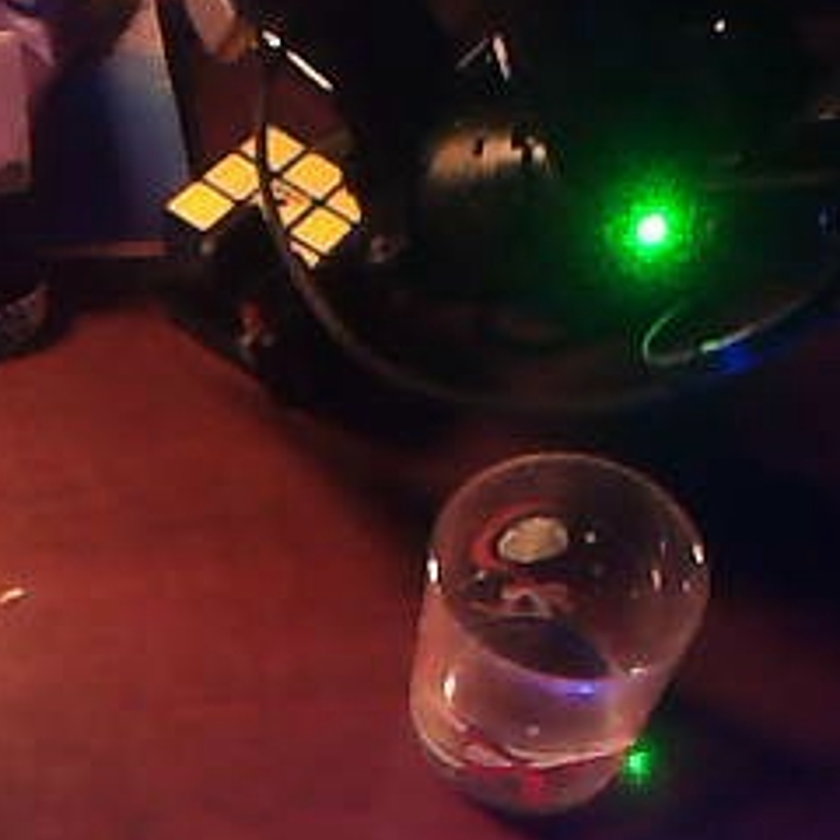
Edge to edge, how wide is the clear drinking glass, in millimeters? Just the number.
73
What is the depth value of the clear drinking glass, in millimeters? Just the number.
472
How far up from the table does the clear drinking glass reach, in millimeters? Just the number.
94
